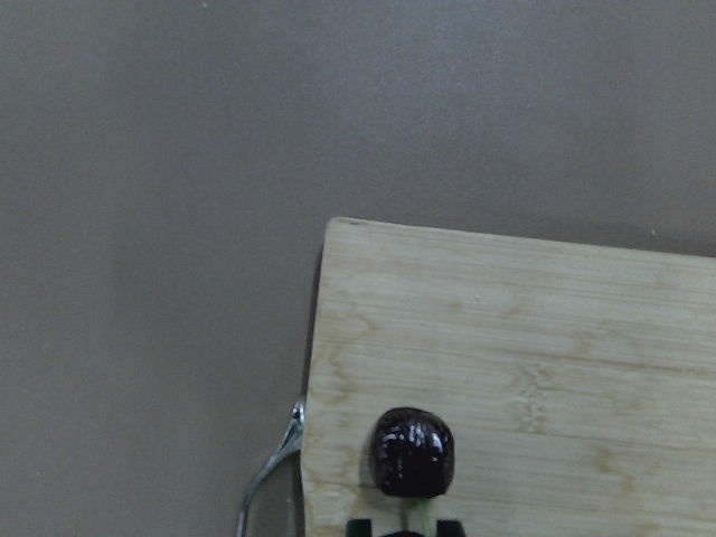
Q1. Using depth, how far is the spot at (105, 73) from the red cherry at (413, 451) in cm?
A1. 17.1 cm

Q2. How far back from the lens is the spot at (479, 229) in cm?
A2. 19.0 cm

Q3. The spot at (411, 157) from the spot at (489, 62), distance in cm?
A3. 4.7 cm

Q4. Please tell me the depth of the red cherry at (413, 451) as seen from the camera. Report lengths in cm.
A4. 15.2 cm

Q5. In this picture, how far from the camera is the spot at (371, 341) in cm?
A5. 16.8 cm

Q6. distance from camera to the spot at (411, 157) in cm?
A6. 19.1 cm

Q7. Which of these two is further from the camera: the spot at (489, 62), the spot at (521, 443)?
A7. The spot at (489, 62)

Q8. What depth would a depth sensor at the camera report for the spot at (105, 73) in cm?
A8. 19.0 cm

